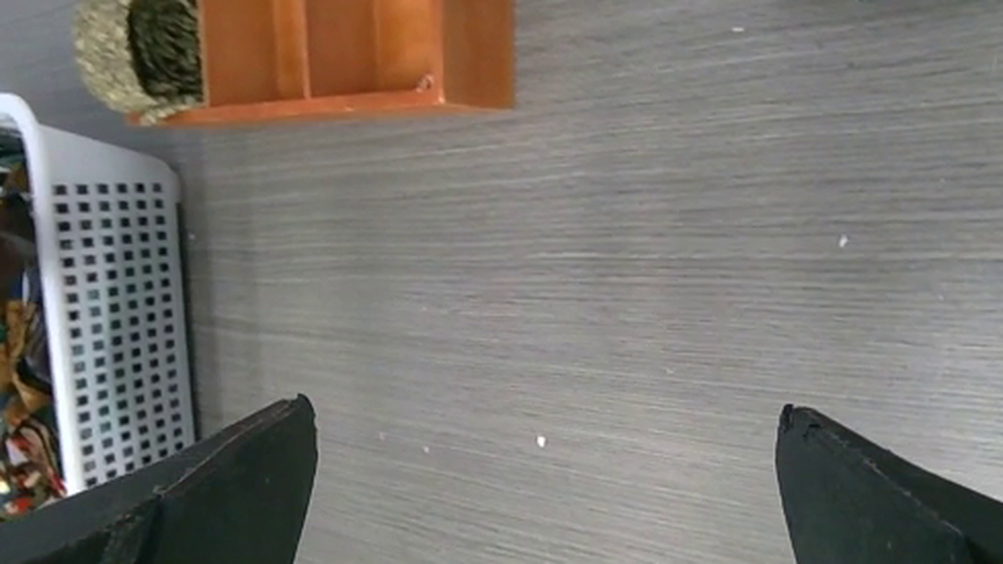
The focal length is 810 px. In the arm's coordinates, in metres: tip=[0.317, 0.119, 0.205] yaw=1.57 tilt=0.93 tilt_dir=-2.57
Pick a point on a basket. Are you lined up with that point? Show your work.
Basket: pixel (103, 197)
Where the gripper would land if it went straight down: (843, 320)
Gap right in the picture ≈ -0.415 m
Gap up in the picture ≈ 0.048 m
Picture right, in the arm's axes = (cos(yaw), sin(yaw)) = (cos(1.57), sin(1.57)) = (0.001, 1.000)
Picture up, in the arm's axes = (-sin(yaw), cos(yaw)) = (-1.000, 0.001)
Move = gap right * picture right + gap up * picture up = -0.415 * (0.001, 1.000) + 0.048 * (-1.000, 0.001) = (-0.048, -0.415) m
Target = tip + move = (0.317, 0.119) + (-0.048, -0.415) = (0.269, -0.296) m
Length of the move = sqrt((-0.048)^2 + (-0.415)^2) = 0.418 m
Lined up (within 0.02 m)? 0.418 >= 0.02, so no
